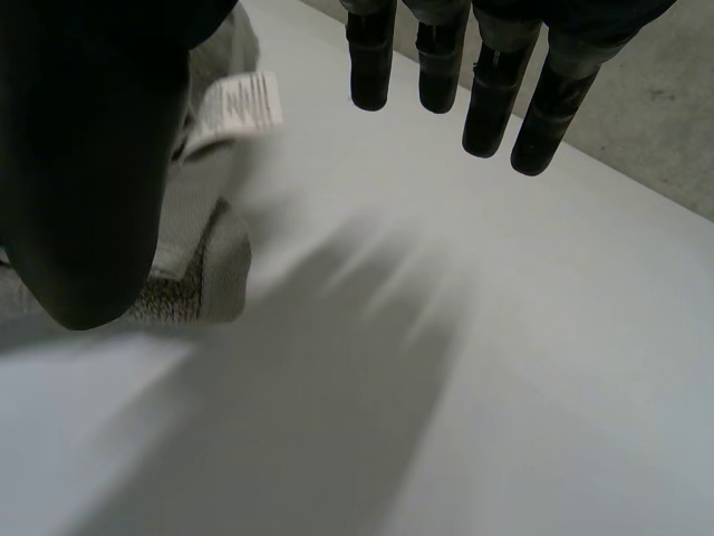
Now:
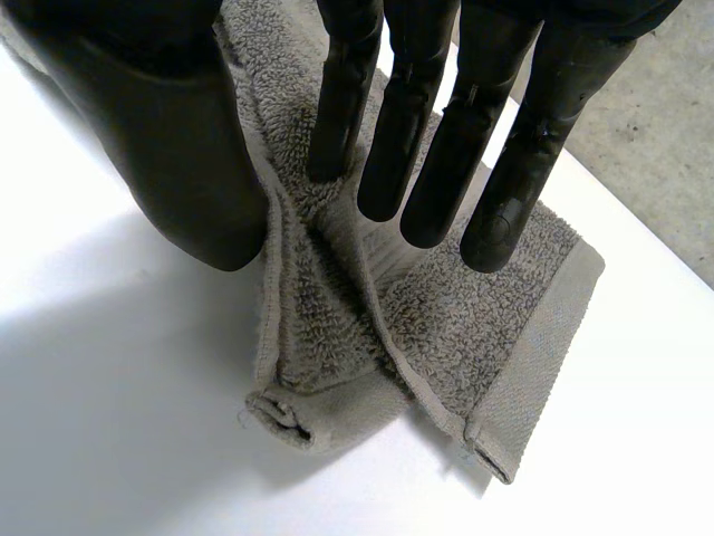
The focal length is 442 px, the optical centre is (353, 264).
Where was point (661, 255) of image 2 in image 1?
[564, 156]
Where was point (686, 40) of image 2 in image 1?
out of view
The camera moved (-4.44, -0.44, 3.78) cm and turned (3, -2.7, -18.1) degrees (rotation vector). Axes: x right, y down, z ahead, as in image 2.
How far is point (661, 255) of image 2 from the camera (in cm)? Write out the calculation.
Match in image 1: (564, 156)
Lens distortion: small
With the camera's turn undone = (564, 156) rotated by (-3, 2.7, 18.1) degrees = (608, 253)
Shift in x = 608 − 661 = -53 px
Pixels from centre = 608 − 353 = 255 px
Depth = (focal length × move right − pixels from centre × move ahead) / shift = (442 × (-4.44) − 255 × 3.78) / (-53) = (-1962.48 − 963.9) / (-53) = -2926.38 / (-53) = 55.2 cm
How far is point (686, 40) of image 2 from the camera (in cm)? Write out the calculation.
Match in image 1: out of view, so can't triangulate
Estimated depth ≈ 54.1 cm
